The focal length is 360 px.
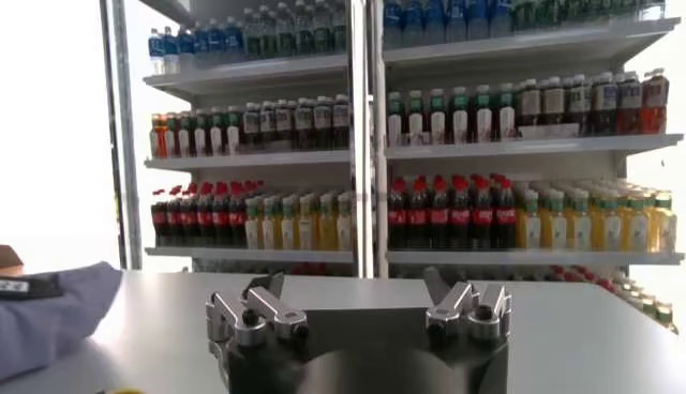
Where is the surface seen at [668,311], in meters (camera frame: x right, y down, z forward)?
(0.964, 0.329, 1.058)

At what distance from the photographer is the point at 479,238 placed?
1178 millimetres

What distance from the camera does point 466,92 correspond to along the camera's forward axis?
1.207 metres

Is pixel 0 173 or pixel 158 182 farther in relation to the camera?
pixel 0 173

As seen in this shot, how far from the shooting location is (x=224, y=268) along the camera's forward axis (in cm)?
158.4

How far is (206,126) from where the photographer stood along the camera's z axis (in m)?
1.419

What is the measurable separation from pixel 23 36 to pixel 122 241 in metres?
1.957

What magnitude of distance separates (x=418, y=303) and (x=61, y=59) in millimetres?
2768

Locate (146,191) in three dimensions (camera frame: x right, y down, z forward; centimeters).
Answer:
(-124.2, -6.3, 219.1)

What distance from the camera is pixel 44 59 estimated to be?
228.5 cm

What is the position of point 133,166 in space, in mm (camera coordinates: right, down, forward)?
(-1322, -216, 2188)

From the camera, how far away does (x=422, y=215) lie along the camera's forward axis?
121.3cm

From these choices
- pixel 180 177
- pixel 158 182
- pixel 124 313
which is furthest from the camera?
pixel 158 182

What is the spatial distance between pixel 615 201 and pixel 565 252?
0.214 m

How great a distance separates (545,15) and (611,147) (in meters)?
0.471

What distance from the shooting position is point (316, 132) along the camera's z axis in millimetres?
1329

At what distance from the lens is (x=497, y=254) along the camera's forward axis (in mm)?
1140

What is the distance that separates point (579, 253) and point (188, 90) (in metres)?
1.695

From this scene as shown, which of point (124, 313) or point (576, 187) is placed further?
point (576, 187)

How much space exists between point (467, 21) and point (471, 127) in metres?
0.364

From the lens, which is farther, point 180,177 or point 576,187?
point 180,177

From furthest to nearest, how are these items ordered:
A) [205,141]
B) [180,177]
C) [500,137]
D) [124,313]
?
[180,177] > [205,141] > [500,137] > [124,313]

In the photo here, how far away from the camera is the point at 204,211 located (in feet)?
4.589
